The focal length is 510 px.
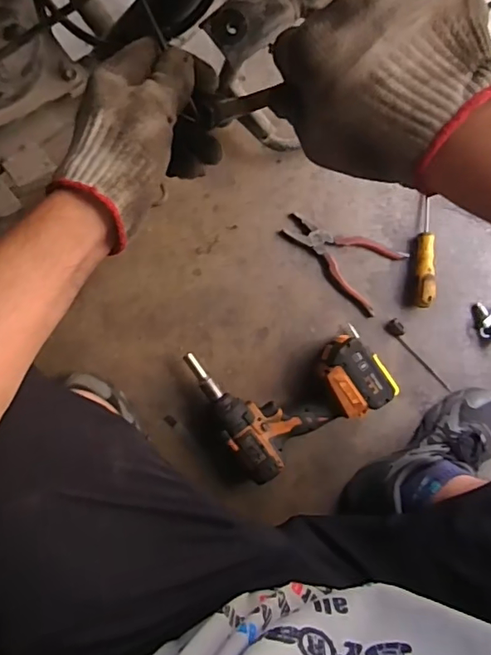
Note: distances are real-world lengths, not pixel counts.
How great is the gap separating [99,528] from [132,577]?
51mm

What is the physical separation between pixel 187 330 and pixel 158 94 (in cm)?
48.7

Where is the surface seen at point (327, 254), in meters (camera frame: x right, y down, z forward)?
(0.126, -0.112, 0.778)

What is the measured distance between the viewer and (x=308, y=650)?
11.88 inches

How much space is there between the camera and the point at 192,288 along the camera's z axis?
764 millimetres

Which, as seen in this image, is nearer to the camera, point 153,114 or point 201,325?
point 153,114

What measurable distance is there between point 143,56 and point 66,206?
4.65 inches

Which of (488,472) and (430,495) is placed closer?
(430,495)

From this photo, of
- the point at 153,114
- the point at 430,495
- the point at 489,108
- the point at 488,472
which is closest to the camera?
the point at 489,108

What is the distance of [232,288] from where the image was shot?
77.5cm

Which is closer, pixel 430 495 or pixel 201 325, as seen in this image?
pixel 430 495

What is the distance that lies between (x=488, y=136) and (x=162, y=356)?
23.88 inches

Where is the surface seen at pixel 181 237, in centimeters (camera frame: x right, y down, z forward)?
(-9.6, -13.5, 75.7)

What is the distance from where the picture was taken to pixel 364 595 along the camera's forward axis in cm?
34.8

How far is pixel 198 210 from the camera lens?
2.492 feet

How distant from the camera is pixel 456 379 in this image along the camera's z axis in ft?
2.775

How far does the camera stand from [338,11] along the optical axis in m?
0.246

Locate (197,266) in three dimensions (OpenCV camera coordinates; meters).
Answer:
(-0.072, -0.092, 0.764)

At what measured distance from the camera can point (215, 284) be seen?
772mm

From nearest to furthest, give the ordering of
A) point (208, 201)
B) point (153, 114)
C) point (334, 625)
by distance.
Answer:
point (153, 114), point (334, 625), point (208, 201)

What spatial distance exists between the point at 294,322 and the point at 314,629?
51.1cm

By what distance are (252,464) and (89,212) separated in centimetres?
51.6

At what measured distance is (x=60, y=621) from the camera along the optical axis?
1.150 feet
